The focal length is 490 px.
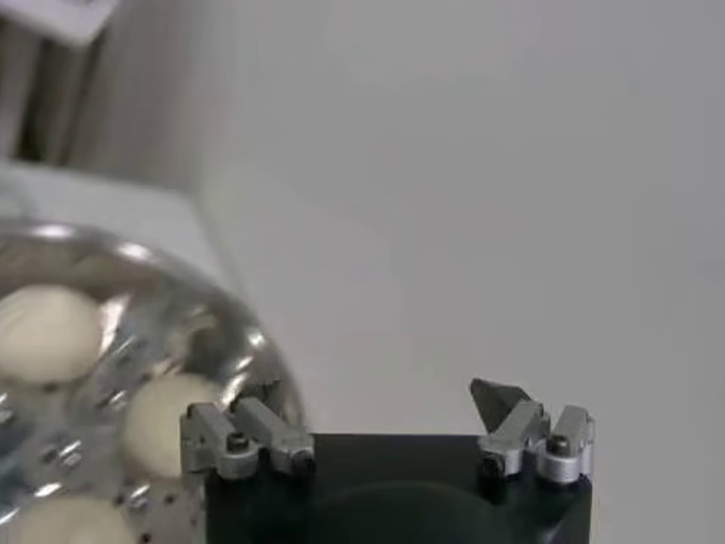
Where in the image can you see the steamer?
[228,333]

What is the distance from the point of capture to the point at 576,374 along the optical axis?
1.216ft

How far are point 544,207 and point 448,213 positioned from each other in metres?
0.09

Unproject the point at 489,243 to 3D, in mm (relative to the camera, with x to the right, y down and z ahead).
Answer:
(108, -25, 420)

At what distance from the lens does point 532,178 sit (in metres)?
0.40

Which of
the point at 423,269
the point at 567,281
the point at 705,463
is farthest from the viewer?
the point at 423,269

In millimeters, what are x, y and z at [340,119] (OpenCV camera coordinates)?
(-25, -169, 543)

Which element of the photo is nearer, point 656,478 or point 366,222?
point 656,478

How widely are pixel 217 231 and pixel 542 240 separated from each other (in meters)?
0.46

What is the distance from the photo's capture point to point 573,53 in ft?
1.24

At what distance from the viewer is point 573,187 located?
375 millimetres

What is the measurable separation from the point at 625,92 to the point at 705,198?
95 millimetres

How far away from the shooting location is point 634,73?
0.35 meters

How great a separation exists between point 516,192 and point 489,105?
0.268ft

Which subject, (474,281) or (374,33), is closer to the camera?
(474,281)

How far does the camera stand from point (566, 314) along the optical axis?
1.237ft

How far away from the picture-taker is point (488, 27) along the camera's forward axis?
42.6 cm

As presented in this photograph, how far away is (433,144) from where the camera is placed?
461mm
